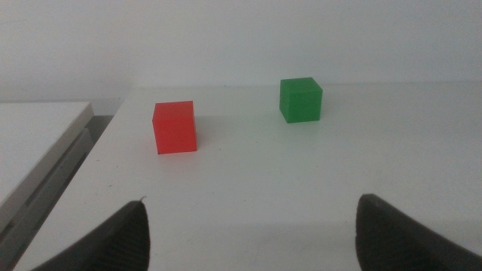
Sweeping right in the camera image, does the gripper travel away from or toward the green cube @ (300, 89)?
toward

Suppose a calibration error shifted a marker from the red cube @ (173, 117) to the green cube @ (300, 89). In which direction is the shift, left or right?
right

